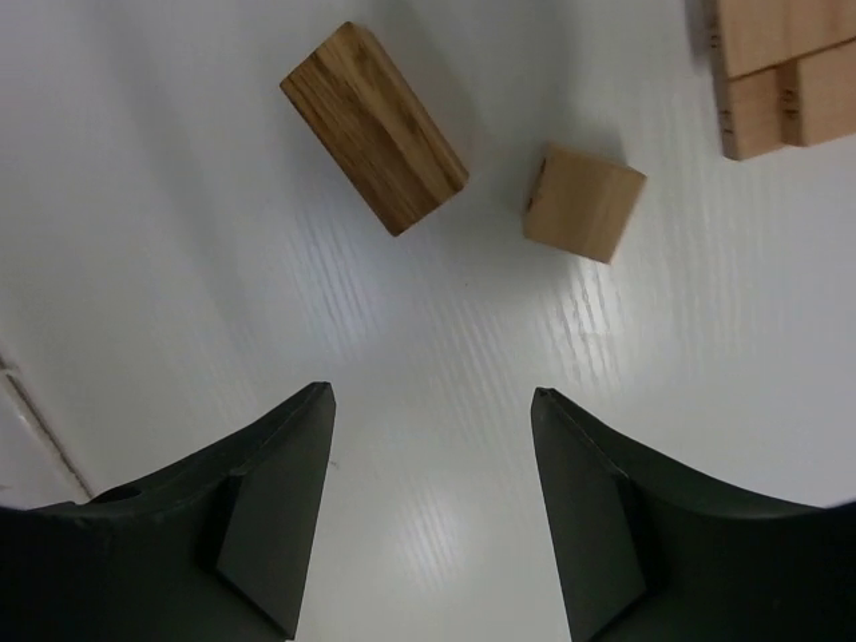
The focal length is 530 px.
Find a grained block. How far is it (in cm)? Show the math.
Pixel: (345, 90)
Endpoints: (317, 48), (436, 208)
Size in the image = sqrt((436 - 317)^2 + (208 - 48)^2) = 199 px
True size: about 5.9 cm
Depth = focal length * true size / size in the image = 530 * 5.9 / 199 = 15.7 cm
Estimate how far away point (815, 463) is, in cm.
22.0
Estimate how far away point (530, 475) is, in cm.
23.9
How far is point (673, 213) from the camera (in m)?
0.19
